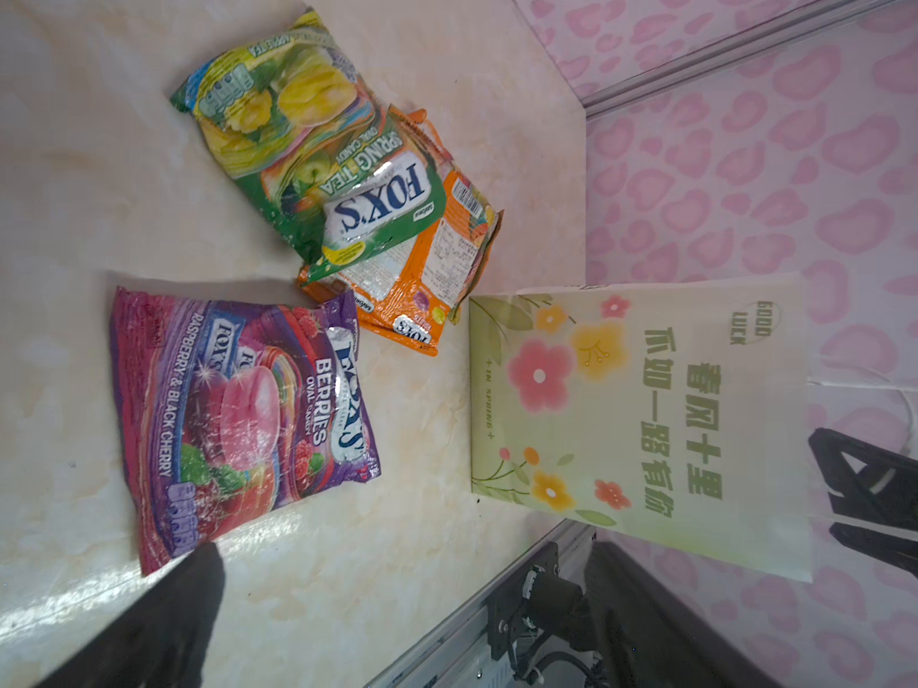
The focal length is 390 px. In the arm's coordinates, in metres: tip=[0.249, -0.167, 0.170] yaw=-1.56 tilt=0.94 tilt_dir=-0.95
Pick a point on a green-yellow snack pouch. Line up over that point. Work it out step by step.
Green-yellow snack pouch: at (304, 137)
Where the gripper would land: (177, 458)
Gap right in the picture ≈ 0.066 m
Gap up in the picture ≈ 0.171 m
Picture right, in the arm's axes = (cos(yaw), sin(yaw)) = (cos(-1.56), sin(-1.56)) = (0.011, -1.000)
Picture up, in the arm's axes = (-sin(yaw), cos(yaw)) = (1.000, 0.011)
Move = gap right * picture right + gap up * picture up = 0.066 * (0.011, -1.000) + 0.171 * (1.000, 0.011) = (0.172, -0.064) m
Goal = tip + move = (0.249, -0.167) + (0.172, -0.064) = (0.421, -0.231) m
Length of the move = sqrt(0.172^2 + (-0.064)^2) = 0.184 m
Already lined up (within 0.02 m)? 0.184 >= 0.02, so no
